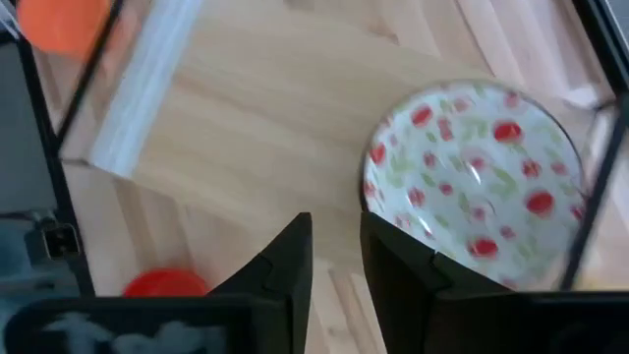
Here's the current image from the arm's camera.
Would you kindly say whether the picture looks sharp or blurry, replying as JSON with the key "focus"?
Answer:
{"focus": "blurry"}
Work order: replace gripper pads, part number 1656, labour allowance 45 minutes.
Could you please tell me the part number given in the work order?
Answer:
Part number 1656
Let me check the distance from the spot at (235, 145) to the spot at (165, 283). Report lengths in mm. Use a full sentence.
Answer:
The spot at (235, 145) and the spot at (165, 283) sit about 245 millimeters from each other.
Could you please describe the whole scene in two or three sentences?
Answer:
A gripper with dark fingers is seen from above a light wooden surface. A round white plate or dish with red flowers and green leaves sits to the right on a pale wooden board. Part of a red object shows at the lower left, and an orange one is in the upper left corner.
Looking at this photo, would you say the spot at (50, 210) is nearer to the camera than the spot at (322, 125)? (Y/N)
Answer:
N.
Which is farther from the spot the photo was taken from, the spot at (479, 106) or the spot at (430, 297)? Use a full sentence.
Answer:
Of the spot at (479, 106) and the spot at (430, 297), the one farther from the camera is the spot at (479, 106).
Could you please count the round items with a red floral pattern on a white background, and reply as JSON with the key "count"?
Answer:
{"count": 1}
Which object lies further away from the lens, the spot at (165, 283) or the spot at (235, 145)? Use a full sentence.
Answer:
Of the spot at (165, 283) and the spot at (235, 145), the camera is farther from the spot at (165, 283).
